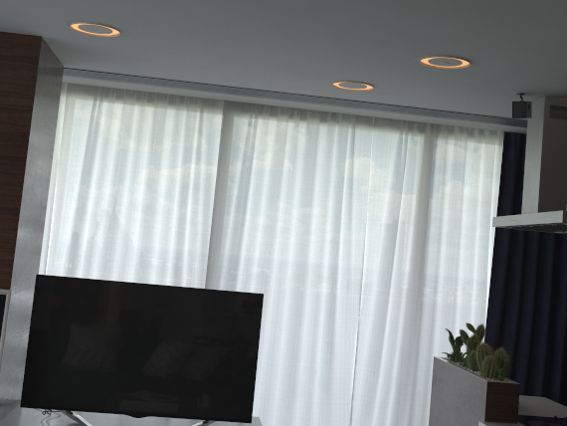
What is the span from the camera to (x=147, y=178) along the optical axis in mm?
6199

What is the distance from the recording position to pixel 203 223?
624 cm

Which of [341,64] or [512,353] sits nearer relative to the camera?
[341,64]

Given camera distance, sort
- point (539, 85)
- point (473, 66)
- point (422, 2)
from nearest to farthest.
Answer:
point (422, 2)
point (473, 66)
point (539, 85)

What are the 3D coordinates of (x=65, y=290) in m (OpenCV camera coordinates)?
(-1.17, 0.41, 4.79)

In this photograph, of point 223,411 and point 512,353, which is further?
point 512,353

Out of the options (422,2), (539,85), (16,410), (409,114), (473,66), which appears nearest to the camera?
(422,2)

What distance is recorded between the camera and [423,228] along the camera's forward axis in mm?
6317

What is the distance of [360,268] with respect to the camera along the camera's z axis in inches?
248

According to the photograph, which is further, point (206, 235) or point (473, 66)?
point (206, 235)

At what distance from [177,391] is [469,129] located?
2.98 metres

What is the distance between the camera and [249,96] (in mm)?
5865

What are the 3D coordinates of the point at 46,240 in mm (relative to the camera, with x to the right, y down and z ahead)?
(-1631, 185, 6111)

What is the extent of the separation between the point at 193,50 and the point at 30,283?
1688 millimetres

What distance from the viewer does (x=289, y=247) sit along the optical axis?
20.6 ft

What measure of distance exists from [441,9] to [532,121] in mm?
1849

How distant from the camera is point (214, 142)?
6.25 meters

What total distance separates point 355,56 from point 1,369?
8.00ft

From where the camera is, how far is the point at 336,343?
6292 millimetres

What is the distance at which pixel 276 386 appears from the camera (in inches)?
246

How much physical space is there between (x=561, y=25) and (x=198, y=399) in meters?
2.72

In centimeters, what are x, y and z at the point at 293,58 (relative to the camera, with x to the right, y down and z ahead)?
(6, -82, 463)

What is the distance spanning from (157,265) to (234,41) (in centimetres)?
230
